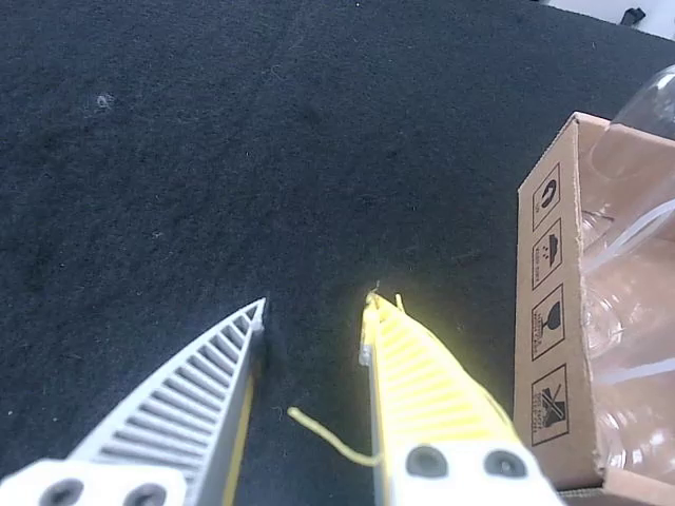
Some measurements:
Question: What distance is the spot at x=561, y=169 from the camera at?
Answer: That's 17.9 centimeters.

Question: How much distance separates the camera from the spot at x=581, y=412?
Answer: Depth: 12.7 centimeters.

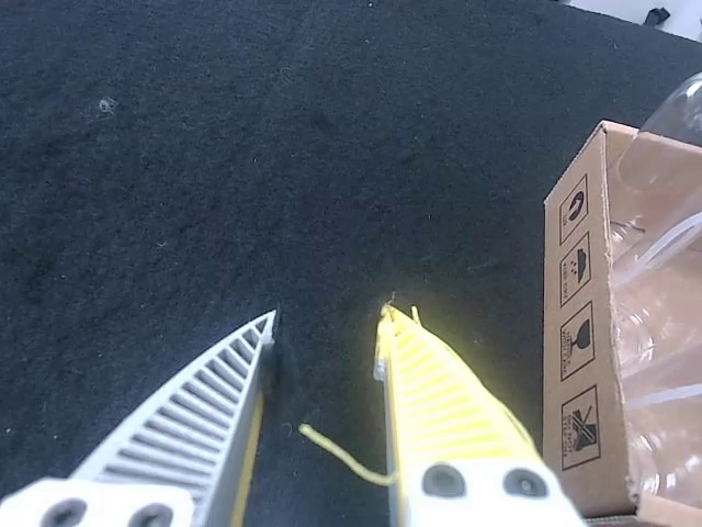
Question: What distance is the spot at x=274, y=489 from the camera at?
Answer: That's 15.3 centimeters.

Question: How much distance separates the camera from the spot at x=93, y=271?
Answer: Depth: 18.5 centimeters.

